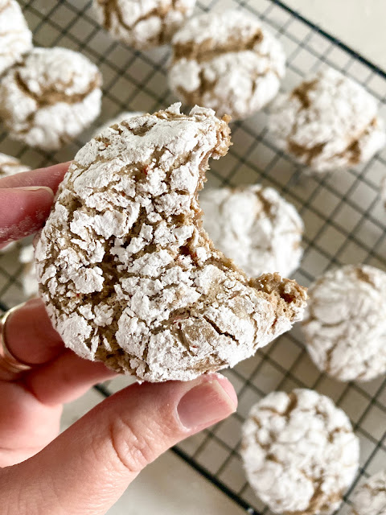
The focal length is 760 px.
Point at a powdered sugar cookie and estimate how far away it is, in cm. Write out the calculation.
Location: (151, 257)
Edge pixels: (105, 131), (197, 375)
Size in the image = sqrt((197 - 105)^2 + (375 - 131)^2) = 261 px
Physical size: about 5.8 cm
Depth = focal length * physical size / size in the image = 760 * 5.8 / 261 = 16.9 cm
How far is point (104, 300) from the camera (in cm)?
17.2
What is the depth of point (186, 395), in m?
0.188
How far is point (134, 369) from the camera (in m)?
0.173
